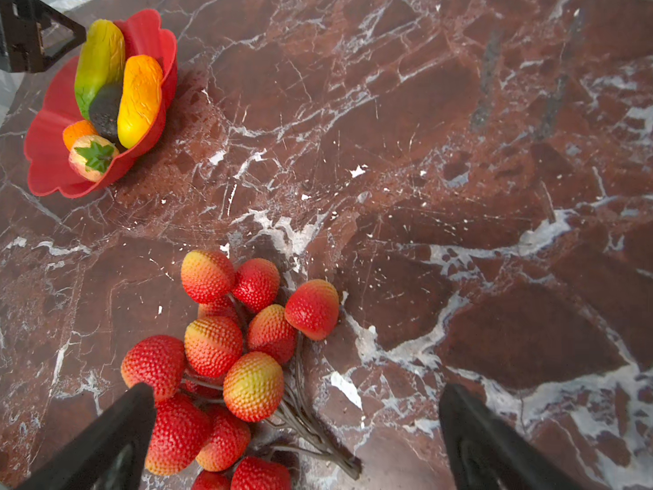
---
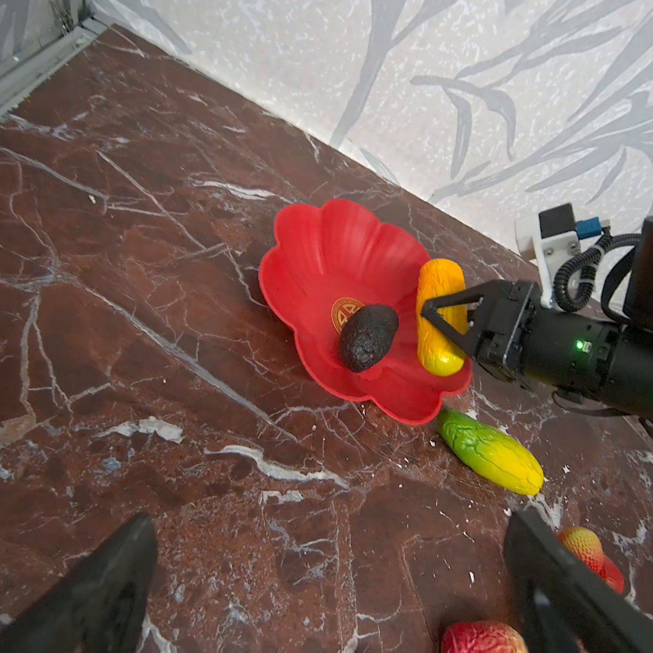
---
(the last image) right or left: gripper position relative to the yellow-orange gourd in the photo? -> left
